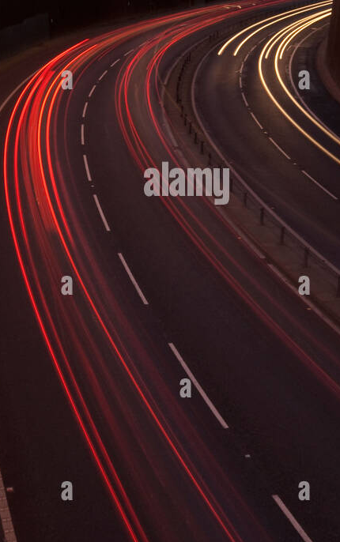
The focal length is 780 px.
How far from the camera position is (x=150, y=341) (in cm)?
1877

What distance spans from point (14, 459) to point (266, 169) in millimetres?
20279

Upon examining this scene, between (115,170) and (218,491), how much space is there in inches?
760

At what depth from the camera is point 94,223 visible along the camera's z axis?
25.9 m

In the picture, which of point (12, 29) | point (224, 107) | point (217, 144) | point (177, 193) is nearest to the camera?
point (177, 193)

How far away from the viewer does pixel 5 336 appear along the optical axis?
18884 mm

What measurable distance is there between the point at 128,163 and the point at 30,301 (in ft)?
42.9

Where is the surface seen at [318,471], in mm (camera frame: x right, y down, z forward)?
(2708, 3646, 14517)

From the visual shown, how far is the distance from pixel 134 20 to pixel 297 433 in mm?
62191

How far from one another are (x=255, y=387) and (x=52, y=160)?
58.8 feet

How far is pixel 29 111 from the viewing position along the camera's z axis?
39156 mm

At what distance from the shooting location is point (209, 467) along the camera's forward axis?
48.0 ft

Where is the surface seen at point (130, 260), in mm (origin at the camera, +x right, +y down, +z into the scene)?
(-1176, -325, 23167)

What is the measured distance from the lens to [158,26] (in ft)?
223

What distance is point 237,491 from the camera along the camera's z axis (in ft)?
46.0

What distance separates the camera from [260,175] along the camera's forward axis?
104 ft

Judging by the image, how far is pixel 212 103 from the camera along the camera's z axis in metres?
43.0

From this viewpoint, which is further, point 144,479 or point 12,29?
point 12,29

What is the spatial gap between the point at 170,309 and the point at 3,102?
23935 millimetres

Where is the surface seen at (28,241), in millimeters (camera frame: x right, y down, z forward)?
(-4364, -929, 24339)

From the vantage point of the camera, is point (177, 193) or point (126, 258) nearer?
point (126, 258)

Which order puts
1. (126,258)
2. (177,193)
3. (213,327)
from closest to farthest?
(213,327)
(126,258)
(177,193)

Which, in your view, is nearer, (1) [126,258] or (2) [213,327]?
(2) [213,327]
